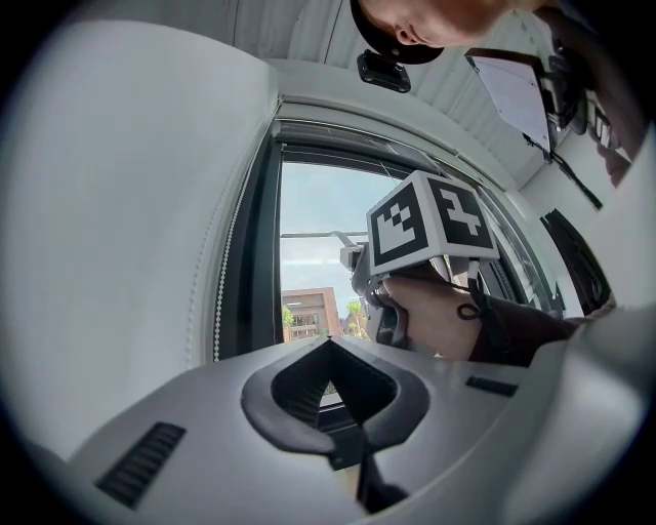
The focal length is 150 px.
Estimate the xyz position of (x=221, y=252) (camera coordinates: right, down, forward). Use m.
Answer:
(-0.145, -0.011, 0.184)

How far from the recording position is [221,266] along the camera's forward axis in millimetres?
179

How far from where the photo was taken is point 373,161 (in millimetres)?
576

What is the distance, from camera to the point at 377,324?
156mm

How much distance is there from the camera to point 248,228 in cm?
24.2

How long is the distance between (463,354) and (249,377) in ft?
0.53

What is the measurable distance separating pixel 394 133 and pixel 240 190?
978mm

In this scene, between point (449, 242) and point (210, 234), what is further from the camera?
point (210, 234)

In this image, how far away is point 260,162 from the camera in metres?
0.33

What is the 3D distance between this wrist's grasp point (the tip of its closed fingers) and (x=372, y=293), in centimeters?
4.9

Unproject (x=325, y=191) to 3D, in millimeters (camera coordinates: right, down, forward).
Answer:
(-17, -247, 518)

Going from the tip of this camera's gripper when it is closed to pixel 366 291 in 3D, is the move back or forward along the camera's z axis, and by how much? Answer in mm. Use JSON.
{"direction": "forward", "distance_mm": 31}

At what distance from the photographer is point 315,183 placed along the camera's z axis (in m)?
0.53

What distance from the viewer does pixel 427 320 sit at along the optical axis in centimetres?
12.0

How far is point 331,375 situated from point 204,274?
0.16m

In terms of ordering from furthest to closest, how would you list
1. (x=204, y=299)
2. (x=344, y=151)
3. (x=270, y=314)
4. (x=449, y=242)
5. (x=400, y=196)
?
1. (x=344, y=151)
2. (x=270, y=314)
3. (x=204, y=299)
4. (x=400, y=196)
5. (x=449, y=242)

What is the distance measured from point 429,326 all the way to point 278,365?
0.416 feet

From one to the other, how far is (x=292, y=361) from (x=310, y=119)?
2.697 ft

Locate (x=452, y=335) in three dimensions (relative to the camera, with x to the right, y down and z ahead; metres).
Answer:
(0.105, 0.064, 0.105)

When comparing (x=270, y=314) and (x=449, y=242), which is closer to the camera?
(x=449, y=242)

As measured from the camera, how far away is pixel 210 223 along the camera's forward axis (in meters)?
0.16

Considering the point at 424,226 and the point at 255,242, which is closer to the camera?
the point at 424,226

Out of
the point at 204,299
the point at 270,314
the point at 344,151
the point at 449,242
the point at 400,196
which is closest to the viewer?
the point at 449,242

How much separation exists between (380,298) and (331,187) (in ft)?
1.66

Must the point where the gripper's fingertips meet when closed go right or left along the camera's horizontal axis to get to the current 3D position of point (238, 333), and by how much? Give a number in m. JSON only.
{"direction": "left", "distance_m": 0.118}

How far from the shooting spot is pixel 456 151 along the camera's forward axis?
118.4cm

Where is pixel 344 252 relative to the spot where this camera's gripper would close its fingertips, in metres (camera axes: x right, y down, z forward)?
(0.013, -0.066, 0.113)
